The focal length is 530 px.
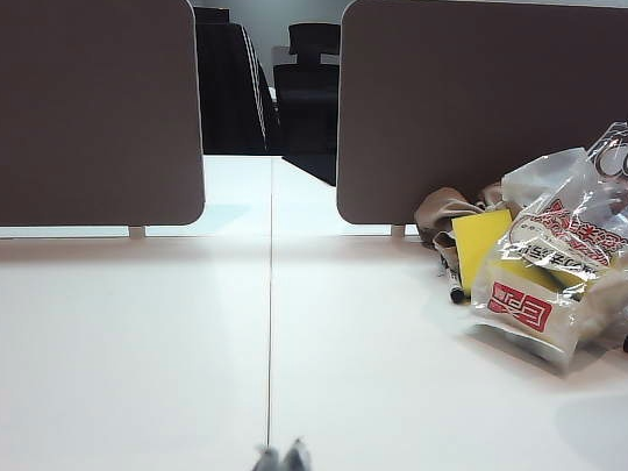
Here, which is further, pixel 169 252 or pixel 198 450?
pixel 169 252

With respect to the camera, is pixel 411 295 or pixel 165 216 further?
pixel 165 216

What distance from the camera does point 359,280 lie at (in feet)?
2.17

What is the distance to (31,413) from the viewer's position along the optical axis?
40.9 cm

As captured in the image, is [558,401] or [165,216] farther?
[165,216]

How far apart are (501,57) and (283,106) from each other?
243.5 centimetres

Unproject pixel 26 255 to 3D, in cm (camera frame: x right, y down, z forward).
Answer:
(-38.8, 2.7, 73.2)

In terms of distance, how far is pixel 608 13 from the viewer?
71.9cm

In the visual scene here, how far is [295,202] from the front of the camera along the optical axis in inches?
40.10

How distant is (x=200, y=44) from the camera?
2.61 meters

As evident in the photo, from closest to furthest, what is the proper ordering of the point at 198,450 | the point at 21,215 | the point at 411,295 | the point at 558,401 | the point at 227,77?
the point at 198,450, the point at 558,401, the point at 411,295, the point at 21,215, the point at 227,77

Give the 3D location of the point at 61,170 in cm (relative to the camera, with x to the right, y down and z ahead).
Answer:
(-35.4, -9.1, 76.1)

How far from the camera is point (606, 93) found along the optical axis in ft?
2.46

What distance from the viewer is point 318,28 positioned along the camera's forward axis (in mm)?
2824

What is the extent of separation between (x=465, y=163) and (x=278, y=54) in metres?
2.57

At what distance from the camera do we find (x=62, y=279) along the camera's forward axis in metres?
0.66

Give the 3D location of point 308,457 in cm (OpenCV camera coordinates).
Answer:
(-0.4, 15.4, 36.4)

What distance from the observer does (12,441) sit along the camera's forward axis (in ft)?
1.24

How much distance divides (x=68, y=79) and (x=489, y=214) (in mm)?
574

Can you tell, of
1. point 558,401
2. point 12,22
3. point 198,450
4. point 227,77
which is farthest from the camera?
point 227,77

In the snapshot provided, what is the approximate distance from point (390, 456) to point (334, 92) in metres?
2.76

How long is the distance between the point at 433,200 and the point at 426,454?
46.5 cm

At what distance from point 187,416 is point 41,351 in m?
0.18
